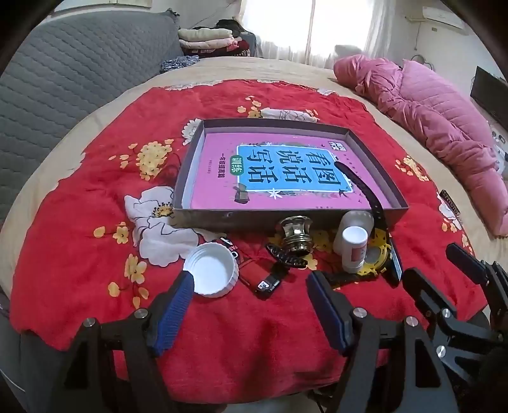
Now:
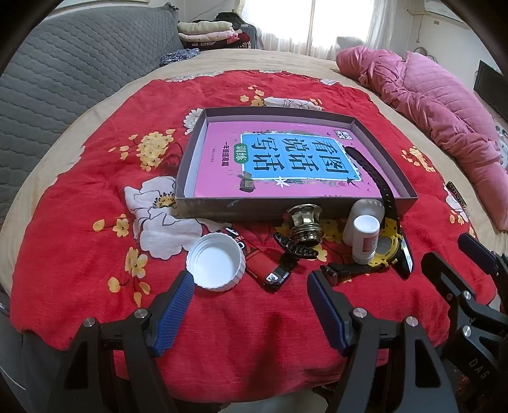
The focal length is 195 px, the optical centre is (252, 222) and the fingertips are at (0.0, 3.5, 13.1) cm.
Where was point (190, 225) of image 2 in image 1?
[188, 235]
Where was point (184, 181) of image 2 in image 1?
[182, 192]
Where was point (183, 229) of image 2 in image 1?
[181, 238]
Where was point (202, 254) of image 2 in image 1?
[198, 262]
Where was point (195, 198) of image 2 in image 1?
[191, 209]
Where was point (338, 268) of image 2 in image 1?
[328, 276]
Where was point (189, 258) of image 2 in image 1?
[185, 266]
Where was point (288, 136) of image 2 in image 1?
[283, 148]
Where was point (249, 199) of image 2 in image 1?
[243, 211]
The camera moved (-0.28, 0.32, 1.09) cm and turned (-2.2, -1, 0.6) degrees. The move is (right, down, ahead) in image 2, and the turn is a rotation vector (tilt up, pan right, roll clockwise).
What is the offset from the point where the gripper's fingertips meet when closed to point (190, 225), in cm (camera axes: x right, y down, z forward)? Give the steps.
Match in image 1: (188, 235)
Lens distortion: small
Corrected for the turn = (188, 235) rotated by (2.2, 1, -0.6) degrees = (192, 228)
Shift in y = 228 - 225 = 3 px, too small to triangulate
Estimated depth ≈ 18.5 cm
Right of the camera ≈ -6.0 cm
Down from the camera ≈ 0.4 cm
Offset = (right, down, depth) - fingertips = (-6.0, 0.4, 18.5) - (0.0, 3.5, 13.1) = (-6.0, -3.1, 5.4) cm
Between the fingers? no
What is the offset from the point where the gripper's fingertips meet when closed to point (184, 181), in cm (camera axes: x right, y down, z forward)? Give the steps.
Match in image 1: (182, 192)
Lens distortion: small
Corrected for the turn = (182, 192) rotated by (2.2, 1, -0.6) degrees = (185, 185)
Shift in y = 185 - 181 = 4 px, too small to triangulate
Estimated depth ≈ 20.9 cm
Right of the camera ≈ -7.6 cm
Down from the camera ≈ -4.6 cm
Offset = (right, down, depth) - fingertips = (-7.6, -4.6, 20.9) - (0.0, 3.5, 13.1) = (-7.6, -8.1, 7.8) cm
Between the fingers? no
